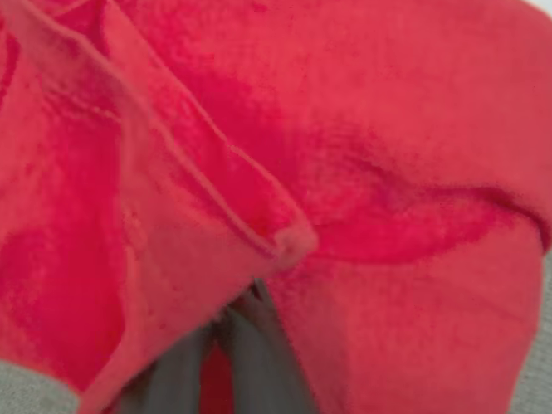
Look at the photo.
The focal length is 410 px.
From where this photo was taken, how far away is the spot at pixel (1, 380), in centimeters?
12.4
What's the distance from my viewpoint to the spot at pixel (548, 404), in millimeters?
130
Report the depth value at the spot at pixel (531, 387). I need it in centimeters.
13.1
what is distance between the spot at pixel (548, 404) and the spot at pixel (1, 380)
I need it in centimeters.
17.0
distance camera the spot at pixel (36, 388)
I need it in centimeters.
12.4
